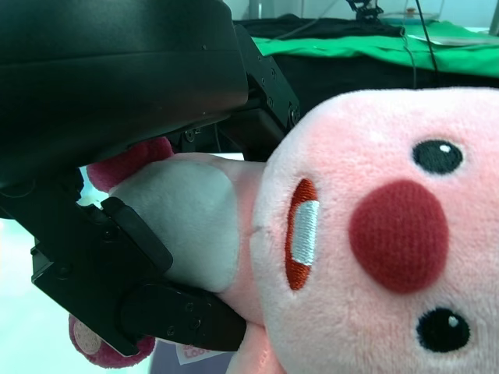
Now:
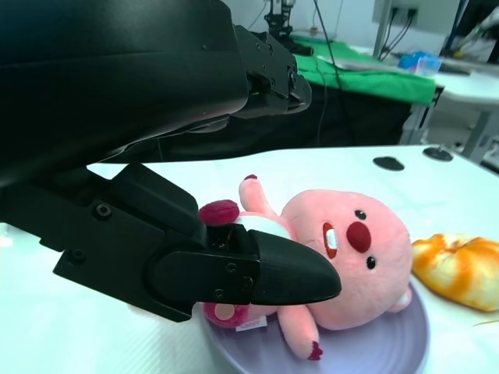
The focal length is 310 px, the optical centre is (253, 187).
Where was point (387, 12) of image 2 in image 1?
out of view
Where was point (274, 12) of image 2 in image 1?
out of view
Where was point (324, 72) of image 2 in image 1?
[414, 51]
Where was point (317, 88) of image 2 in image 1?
[404, 69]
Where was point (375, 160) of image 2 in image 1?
hidden
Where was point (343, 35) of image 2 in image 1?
[449, 15]
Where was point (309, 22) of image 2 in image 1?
[403, 5]
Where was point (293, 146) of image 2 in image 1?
hidden
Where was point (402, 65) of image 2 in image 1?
out of view
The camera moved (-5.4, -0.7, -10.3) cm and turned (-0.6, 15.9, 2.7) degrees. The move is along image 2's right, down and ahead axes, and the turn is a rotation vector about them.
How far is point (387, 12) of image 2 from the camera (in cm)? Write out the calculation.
Match in image 1: out of view, so can't triangulate
Depth ≈ 136.0 cm
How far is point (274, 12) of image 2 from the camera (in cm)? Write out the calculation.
Match in image 1: out of view, so can't triangulate
Depth ≈ 118.3 cm
